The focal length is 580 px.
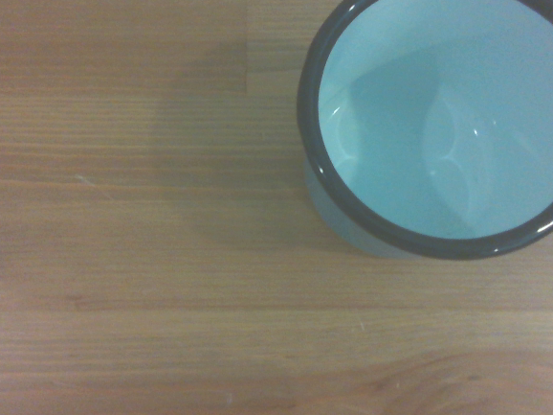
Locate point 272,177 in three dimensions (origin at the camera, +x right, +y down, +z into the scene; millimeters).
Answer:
(-2, -13, 248)

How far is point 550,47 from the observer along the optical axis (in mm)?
186

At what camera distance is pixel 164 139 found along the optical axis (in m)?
0.250

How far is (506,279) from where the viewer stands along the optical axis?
0.792 ft

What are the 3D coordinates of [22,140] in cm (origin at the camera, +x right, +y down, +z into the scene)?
(-10.9, -2.9, 25.0)

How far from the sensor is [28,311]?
238mm

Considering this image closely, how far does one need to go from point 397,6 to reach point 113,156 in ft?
0.434

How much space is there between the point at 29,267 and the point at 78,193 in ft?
0.120

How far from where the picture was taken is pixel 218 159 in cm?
24.9

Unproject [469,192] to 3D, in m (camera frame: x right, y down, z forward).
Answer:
(0.081, -0.006, 0.245)

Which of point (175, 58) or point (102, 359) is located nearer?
point (102, 359)

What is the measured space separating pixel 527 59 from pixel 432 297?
0.099 metres

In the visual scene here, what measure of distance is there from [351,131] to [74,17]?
133 mm

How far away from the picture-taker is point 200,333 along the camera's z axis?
237 mm

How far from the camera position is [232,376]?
235mm

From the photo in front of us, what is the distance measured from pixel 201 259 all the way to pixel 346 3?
119 mm

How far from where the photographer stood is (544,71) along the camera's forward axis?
7.59 inches

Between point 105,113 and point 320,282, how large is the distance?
11.8cm

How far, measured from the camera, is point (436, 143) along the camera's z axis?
249 millimetres
